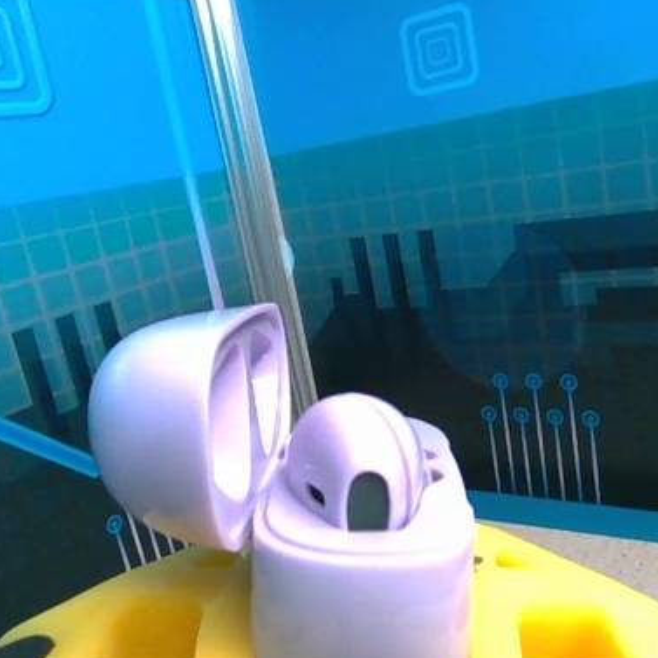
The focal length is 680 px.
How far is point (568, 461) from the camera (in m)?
0.72
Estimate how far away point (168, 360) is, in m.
0.07
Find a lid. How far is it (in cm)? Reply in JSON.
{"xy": [189, 414], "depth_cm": 6.1}
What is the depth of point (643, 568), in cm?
58.6
